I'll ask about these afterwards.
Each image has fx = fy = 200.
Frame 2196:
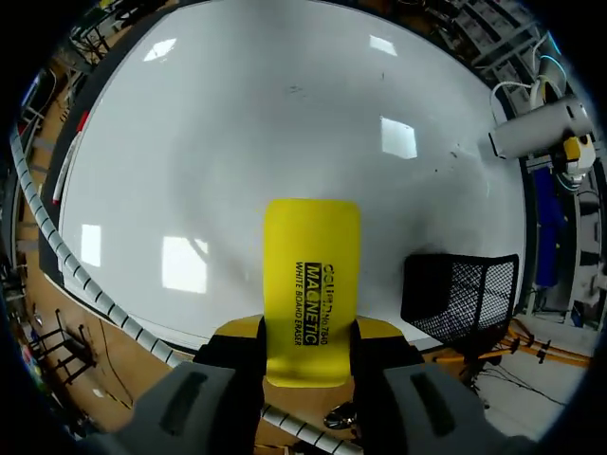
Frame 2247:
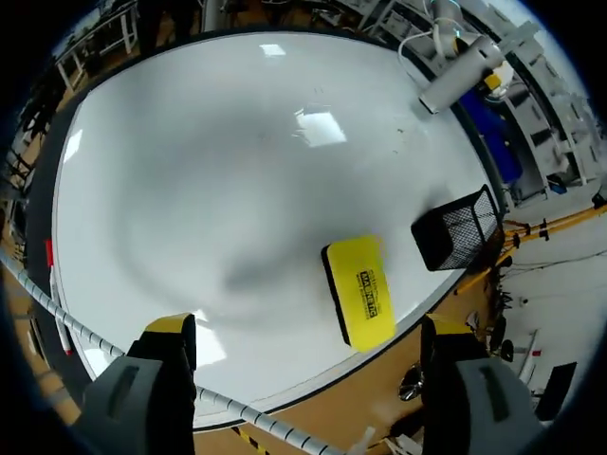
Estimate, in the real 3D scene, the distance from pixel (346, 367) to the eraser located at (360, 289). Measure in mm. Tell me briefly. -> They're about 97 millimeters apart.
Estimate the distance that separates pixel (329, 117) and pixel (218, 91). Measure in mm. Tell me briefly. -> Close to 158 millimeters.
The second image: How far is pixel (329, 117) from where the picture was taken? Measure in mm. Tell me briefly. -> It's roughly 235 millimeters from the lens.
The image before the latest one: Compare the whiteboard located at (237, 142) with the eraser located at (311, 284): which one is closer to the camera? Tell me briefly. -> The eraser.
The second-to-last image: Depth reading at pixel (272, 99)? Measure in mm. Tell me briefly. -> It's about 170 millimeters away.
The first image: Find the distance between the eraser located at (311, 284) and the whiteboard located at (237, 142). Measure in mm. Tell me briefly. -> It comes to 146 millimeters.
